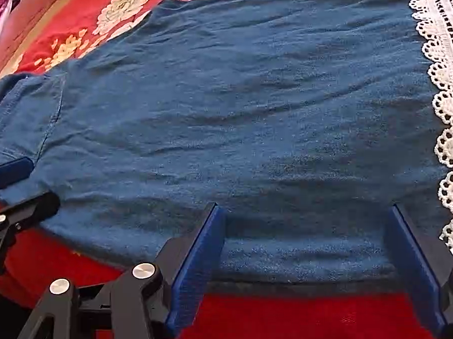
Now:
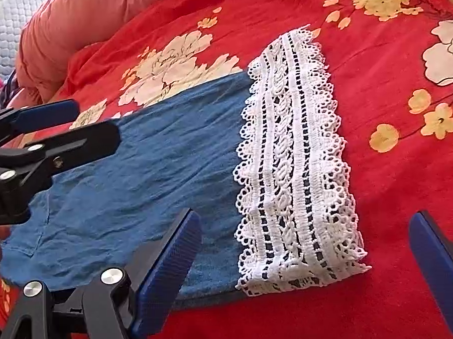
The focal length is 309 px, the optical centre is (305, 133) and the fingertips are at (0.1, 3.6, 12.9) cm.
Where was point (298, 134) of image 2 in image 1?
out of view
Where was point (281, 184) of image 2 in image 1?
out of view
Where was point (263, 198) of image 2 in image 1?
out of view
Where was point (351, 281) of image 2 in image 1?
out of view
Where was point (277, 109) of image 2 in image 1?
out of view
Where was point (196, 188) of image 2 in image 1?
[372, 113]
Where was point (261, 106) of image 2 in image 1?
[446, 28]
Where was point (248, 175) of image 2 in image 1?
out of view
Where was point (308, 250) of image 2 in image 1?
out of view
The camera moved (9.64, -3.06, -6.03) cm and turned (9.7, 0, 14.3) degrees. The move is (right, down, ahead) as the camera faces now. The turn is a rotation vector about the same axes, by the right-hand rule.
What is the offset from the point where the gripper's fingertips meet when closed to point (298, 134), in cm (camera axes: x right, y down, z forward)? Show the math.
In image 1: out of view, so can't triangulate
Estimated depth ≈ 18.0 cm
Right of the camera = (x − centre x) × depth ÷ focal length = (298 − 305) × 18.0 ÷ 309 = -0.4 cm
Down from the camera = (y − centre y) × depth ÷ focal length = (134 − 133) × 18.0 ÷ 309 = 0.1 cm
Offset = (right, down, depth) − fingertips = (-0.4, 0.1, 18.0) − (0.1, 3.6, 12.9) = (-0.5, -3.5, 5.1) cm
Would the fingertips close on that exact spot? no
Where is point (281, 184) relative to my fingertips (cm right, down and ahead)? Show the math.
In image 1: out of view, so can't triangulate
Estimated depth ≈ 16.5 cm
Right of the camera = (x − centre x) × depth ÷ focal length = (281 − 305) × 16.5 ÷ 309 = -1.3 cm
Down from the camera = (y − centre y) × depth ÷ focal length = (184 − 133) × 16.5 ÷ 309 = 2.7 cm
Offset = (right, down, depth) − fingertips = (-1.3, 2.7, 16.5) − (0.1, 3.6, 12.9) = (-1.4, -0.9, 3.6) cm
Would the fingertips close on that exact spot? no
